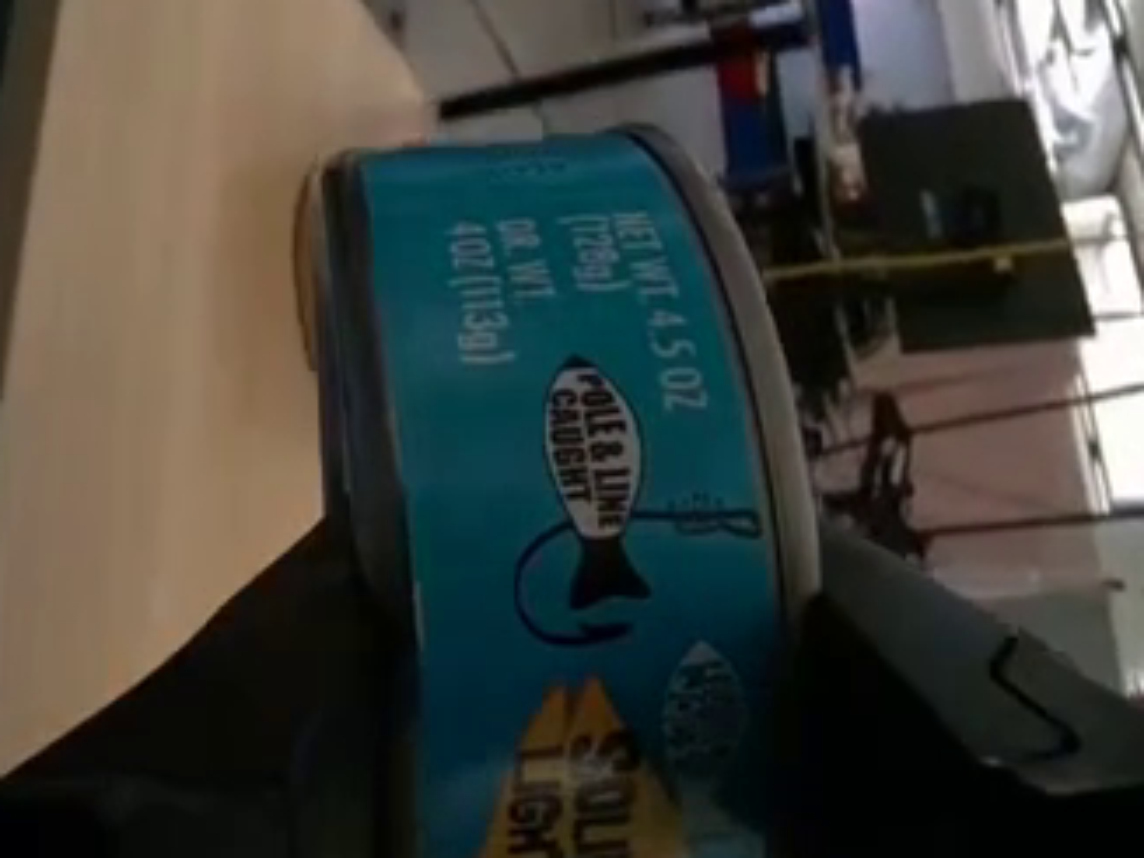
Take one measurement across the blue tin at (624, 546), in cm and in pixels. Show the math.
True size ≈ 3.4 cm
Edge pixels: (362, 570), (812, 530)
Size in the image = sqrt((812 - 362)^2 + (570 - 530)^2) = 452 px
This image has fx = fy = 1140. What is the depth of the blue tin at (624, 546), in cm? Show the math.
Distance = focal length * true size / size in the image = 1140 * 3.4 / 452 = 8.6 cm
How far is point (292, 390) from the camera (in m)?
0.29
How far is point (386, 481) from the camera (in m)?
0.08
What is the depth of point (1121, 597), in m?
3.97
